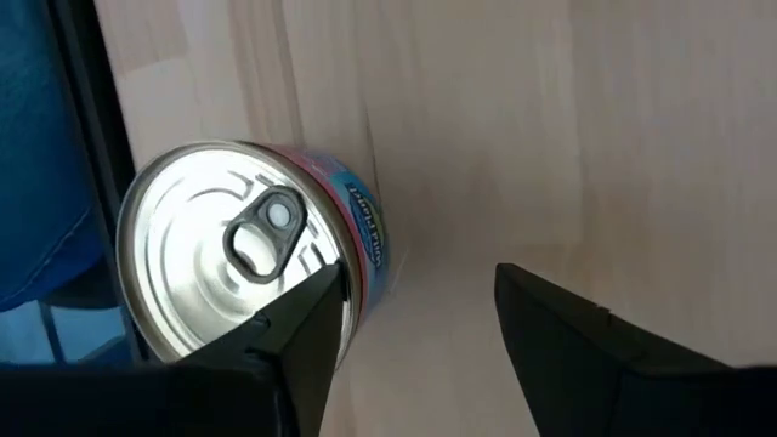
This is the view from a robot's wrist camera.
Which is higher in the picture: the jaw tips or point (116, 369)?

The jaw tips.

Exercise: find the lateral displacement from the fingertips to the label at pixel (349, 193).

Left: 0.021 m.

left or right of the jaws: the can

Left.

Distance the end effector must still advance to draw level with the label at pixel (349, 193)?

0.018 m.

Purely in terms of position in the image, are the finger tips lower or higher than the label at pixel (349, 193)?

Lower.

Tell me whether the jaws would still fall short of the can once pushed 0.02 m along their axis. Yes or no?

No.

